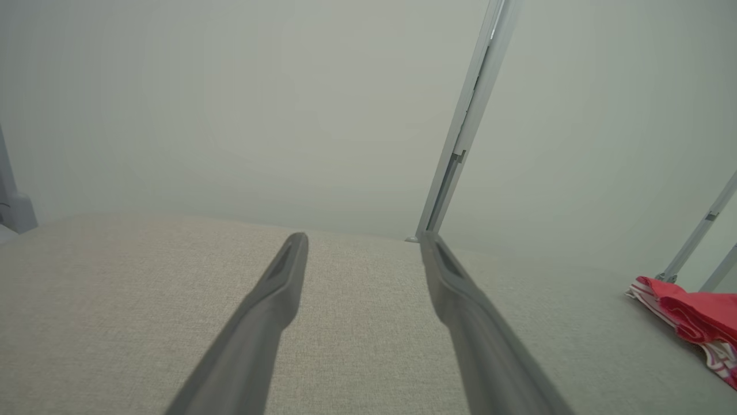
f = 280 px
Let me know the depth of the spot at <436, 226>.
roughly 31.4 inches
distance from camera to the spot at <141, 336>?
roughly 8.9 inches
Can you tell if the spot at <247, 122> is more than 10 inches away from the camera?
yes
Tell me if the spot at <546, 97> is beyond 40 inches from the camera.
no
